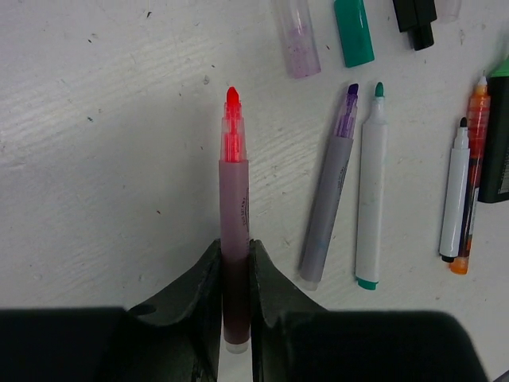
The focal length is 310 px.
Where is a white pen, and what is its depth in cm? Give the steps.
Location: (460, 153)
Endpoints: (447, 262), (465, 118)
Apparent size = √((465 − 447)² + (262 − 118)²) = 145 px
Real size ≈ 8.8 cm
Distance from the camera = focal length × real size ÷ apparent size = 310 × 8.8 ÷ 145 = 18.8 cm
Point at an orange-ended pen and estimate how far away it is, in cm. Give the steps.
Location: (478, 115)
Endpoints: (460, 274), (482, 76)
Apparent size = √((482 − 460)² + (274 − 76)²) = 199 px
Real size ≈ 12.0 cm
Distance from the camera = focal length × real size ÷ apparent size = 310 × 12.0 ÷ 199 = 18.7 cm
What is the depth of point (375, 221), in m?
0.167
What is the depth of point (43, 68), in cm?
11.4
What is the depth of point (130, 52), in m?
0.121
